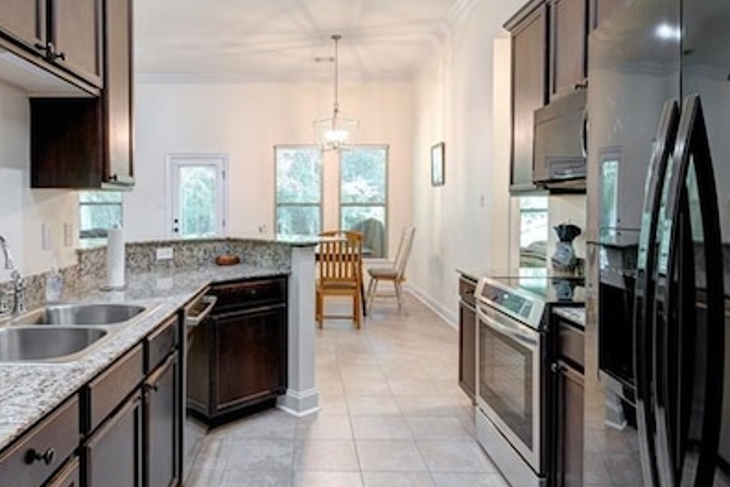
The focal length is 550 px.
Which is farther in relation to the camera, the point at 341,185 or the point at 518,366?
the point at 341,185

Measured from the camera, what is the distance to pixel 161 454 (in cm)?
202

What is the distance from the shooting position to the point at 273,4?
17.1ft

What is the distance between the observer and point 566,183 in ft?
9.27

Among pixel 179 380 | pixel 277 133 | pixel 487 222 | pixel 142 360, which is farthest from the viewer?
pixel 277 133

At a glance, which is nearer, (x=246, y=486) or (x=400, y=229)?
(x=246, y=486)

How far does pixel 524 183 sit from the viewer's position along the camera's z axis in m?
3.19

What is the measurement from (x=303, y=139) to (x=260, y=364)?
514 cm

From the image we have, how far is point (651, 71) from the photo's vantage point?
49.0 inches

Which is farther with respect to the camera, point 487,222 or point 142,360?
point 487,222

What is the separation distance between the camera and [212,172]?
7.79 metres

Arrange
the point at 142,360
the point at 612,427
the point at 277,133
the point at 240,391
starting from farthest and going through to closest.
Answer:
the point at 277,133 → the point at 240,391 → the point at 142,360 → the point at 612,427

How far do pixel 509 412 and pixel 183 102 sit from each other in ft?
21.9

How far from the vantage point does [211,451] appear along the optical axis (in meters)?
2.83

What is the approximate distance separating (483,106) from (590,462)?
395 centimetres

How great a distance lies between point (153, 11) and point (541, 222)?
4237 mm

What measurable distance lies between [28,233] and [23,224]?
54 mm

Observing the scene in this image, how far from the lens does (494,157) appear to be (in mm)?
4713

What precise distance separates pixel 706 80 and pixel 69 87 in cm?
205

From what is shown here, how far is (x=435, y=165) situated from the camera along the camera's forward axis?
6678 mm

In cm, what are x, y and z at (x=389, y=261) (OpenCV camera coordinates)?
(32, 25, 819)

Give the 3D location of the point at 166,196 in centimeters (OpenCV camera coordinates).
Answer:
(-289, -69, 770)

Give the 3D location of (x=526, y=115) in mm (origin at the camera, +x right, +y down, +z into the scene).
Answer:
(862, -706, 3161)
